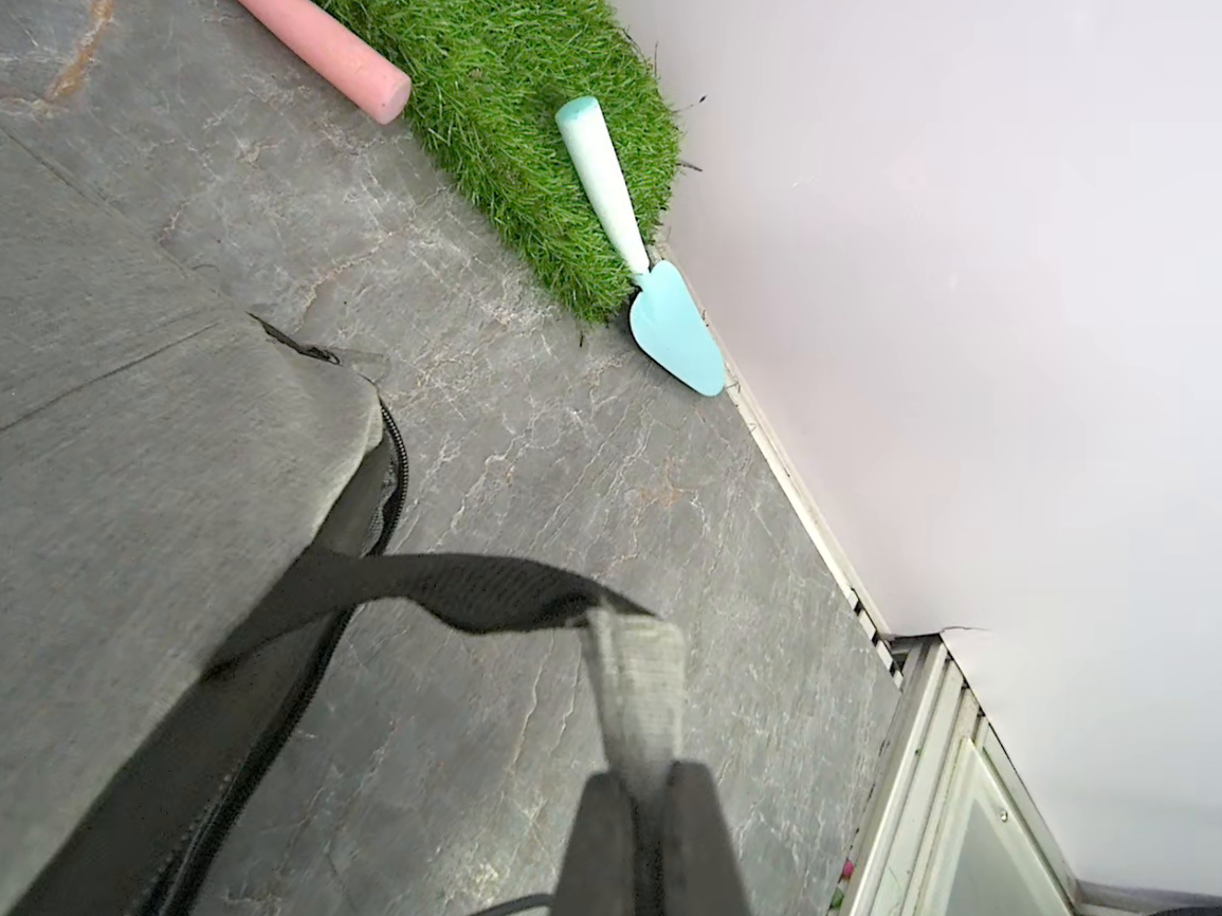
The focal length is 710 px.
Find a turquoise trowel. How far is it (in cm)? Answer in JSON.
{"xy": [667, 323], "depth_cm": 47.0}
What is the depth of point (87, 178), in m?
0.281
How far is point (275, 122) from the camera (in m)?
0.338
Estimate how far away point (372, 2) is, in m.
0.343
